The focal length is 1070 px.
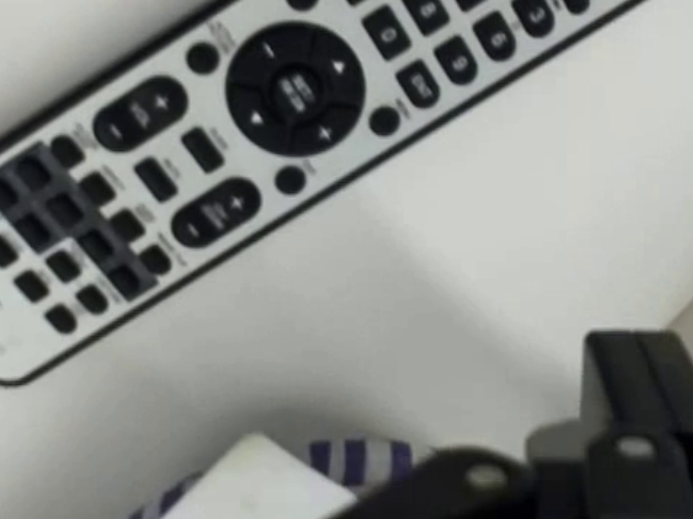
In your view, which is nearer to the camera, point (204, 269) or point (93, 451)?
point (204, 269)

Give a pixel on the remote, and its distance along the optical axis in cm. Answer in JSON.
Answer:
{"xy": [296, 92], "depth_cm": 23.6}

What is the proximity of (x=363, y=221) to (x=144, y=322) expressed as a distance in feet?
0.201

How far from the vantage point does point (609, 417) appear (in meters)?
0.140

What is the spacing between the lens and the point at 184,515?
239 millimetres

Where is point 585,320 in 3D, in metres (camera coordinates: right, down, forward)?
(0.066, 0.017, 0.288)

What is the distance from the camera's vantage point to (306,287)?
27.6 centimetres

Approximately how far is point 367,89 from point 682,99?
0.278 feet

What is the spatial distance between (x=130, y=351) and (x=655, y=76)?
0.150 metres

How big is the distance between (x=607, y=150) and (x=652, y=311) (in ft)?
0.164

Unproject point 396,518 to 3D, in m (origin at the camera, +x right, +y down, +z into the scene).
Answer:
(0.005, 0.027, 0.111)

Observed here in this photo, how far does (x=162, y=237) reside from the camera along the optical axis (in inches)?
9.71

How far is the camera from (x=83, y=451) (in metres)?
0.289

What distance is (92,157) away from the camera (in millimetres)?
238

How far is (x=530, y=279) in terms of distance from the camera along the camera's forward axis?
28.2cm

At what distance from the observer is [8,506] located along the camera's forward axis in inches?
11.56

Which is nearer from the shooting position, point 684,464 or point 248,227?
point 684,464

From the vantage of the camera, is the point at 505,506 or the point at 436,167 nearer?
the point at 505,506
